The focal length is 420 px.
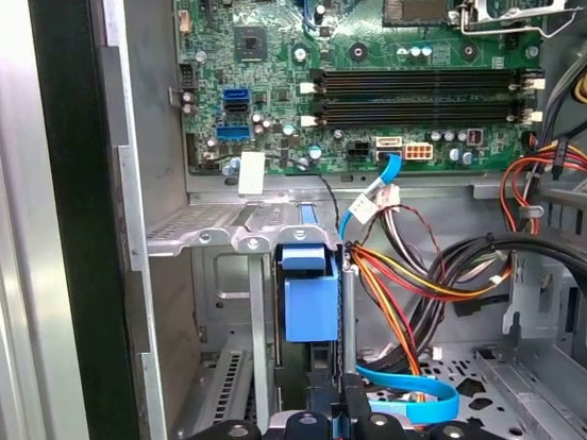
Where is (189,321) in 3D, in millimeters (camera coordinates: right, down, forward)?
(-72, 71, 294)

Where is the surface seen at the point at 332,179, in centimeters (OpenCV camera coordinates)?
(2.8, -2.9, 30.4)

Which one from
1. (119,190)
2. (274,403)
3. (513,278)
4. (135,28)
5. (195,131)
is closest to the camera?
(119,190)

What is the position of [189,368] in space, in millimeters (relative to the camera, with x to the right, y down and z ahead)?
(-68, 97, 276)

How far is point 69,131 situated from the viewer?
138 millimetres

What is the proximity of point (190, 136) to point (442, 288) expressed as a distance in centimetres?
18.8

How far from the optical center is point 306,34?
279mm

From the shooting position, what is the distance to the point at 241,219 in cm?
22.3

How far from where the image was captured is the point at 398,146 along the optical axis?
0.28 meters

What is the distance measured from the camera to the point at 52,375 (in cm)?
34.3

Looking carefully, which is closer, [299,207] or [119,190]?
[119,190]

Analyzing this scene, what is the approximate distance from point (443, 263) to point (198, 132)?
0.19m

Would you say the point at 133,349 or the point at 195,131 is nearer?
the point at 133,349

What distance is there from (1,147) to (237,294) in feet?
0.67

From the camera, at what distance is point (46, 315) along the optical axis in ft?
1.09

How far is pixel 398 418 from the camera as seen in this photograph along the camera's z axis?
0.12 meters

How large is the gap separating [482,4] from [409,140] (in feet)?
0.32

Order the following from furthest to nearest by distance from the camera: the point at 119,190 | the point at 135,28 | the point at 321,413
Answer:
the point at 135,28
the point at 119,190
the point at 321,413

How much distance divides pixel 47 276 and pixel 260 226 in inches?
8.74

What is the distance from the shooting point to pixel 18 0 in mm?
294

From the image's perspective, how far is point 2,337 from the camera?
336 millimetres

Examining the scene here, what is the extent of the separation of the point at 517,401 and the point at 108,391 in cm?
23.9

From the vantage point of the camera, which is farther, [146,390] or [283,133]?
[283,133]
